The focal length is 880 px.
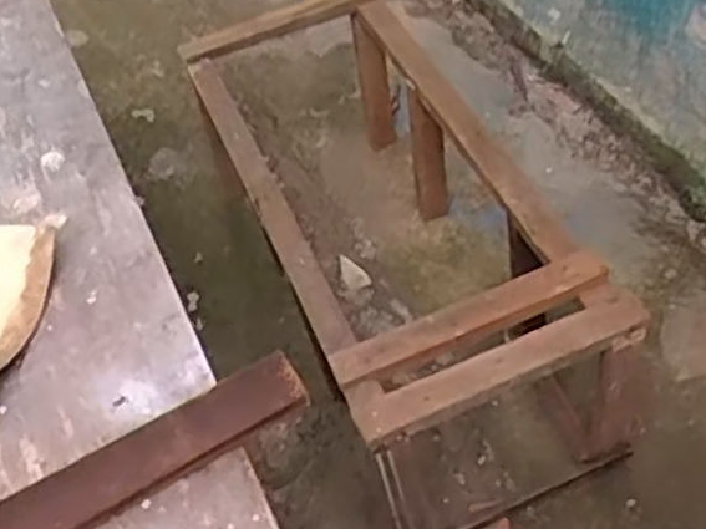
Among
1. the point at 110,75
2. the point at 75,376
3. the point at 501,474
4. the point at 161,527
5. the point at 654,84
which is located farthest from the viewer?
the point at 110,75

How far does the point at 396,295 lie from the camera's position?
1.914 m

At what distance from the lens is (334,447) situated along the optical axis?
1.682 metres

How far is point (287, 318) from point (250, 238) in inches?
8.24

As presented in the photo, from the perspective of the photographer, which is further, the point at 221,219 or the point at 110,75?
the point at 110,75

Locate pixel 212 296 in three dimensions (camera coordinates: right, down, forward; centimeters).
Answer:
(-30.9, 7.2, 194.2)

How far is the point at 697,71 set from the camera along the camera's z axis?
184.3cm

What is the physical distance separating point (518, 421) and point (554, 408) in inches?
2.82

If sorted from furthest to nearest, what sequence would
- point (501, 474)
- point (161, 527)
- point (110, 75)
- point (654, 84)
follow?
point (110, 75) → point (654, 84) → point (501, 474) → point (161, 527)

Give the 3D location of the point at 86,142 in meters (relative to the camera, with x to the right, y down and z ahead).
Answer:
(-0.369, -0.168, 1.245)

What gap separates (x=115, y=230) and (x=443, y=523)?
0.777 meters

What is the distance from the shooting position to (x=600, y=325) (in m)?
1.257

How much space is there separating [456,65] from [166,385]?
5.406 feet

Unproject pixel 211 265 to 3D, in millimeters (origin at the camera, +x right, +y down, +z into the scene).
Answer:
(-315, 4, 1968)

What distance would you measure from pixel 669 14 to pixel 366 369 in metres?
1.114

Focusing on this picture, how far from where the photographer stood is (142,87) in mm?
2486

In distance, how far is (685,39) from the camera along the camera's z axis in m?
1.864

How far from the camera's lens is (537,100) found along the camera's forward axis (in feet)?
7.313

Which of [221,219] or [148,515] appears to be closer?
[148,515]

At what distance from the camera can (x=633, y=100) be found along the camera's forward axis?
6.733 feet

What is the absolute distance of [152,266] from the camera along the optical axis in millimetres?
1069

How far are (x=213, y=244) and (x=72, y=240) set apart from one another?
0.855 metres

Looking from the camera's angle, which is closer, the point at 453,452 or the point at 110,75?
the point at 453,452
